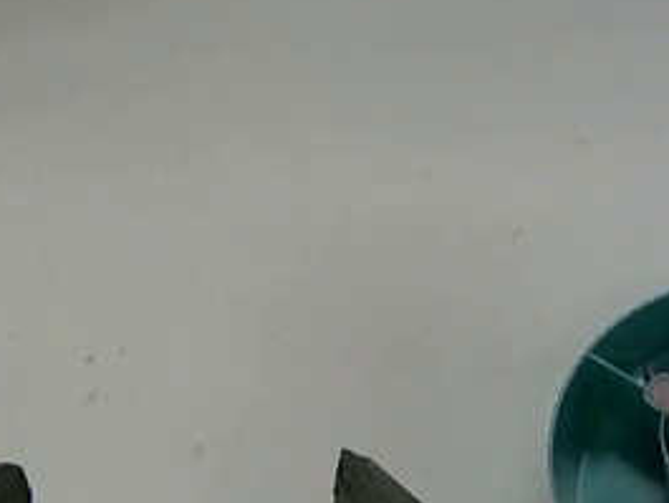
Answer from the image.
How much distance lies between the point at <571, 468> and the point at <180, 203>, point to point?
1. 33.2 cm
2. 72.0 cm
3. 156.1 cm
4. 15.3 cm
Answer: 1
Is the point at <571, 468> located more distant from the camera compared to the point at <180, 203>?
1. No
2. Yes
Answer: 1
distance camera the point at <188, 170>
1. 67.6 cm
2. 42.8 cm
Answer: 1
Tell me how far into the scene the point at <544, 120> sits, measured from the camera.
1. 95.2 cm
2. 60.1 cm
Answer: 2
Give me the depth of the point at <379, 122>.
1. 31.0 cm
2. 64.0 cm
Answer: 2
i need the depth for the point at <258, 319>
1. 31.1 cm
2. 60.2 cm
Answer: 2
